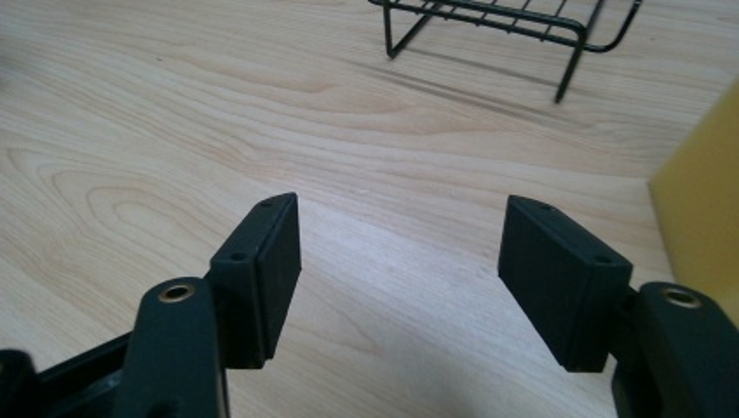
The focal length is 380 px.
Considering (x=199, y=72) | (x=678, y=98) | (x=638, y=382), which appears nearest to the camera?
(x=638, y=382)

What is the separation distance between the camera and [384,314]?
0.490 feet

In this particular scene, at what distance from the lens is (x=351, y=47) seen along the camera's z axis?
0.261 m

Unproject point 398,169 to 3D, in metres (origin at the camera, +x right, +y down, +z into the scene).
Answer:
(0.015, -0.020, 0.192)

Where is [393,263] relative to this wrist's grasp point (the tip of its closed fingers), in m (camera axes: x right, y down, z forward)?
(0.001, 0.017, 0.049)

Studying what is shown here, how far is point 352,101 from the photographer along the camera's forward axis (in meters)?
0.226

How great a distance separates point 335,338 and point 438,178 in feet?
0.296

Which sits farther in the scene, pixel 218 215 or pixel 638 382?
pixel 218 215

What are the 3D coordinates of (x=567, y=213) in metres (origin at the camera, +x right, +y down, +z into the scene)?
(0.089, 0.002, 0.169)

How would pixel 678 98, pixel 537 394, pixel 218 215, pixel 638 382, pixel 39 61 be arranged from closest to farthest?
pixel 638 382 < pixel 537 394 < pixel 218 215 < pixel 678 98 < pixel 39 61

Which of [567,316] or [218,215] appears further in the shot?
[218,215]

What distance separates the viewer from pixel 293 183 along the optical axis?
0.192m

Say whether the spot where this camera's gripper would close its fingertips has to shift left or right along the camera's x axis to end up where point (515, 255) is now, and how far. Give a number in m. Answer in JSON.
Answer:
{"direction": "right", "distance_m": 0.029}

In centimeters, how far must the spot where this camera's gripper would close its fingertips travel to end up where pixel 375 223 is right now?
6.2

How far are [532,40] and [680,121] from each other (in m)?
0.101

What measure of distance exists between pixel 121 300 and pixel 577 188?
0.692 ft

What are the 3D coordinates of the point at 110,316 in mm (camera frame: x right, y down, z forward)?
(-109, 45, 159)

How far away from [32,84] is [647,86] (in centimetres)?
40.4

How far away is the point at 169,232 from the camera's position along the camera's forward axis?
181 millimetres

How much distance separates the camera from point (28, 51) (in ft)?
0.977

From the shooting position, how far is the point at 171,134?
0.223 meters

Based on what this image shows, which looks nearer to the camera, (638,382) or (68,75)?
(638,382)

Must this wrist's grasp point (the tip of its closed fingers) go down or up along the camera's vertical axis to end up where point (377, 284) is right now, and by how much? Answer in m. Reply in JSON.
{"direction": "down", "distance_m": 0.025}

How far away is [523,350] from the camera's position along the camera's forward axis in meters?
0.137

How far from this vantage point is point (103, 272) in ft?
0.562

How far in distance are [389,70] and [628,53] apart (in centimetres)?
14.9

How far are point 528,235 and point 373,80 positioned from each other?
17.4cm
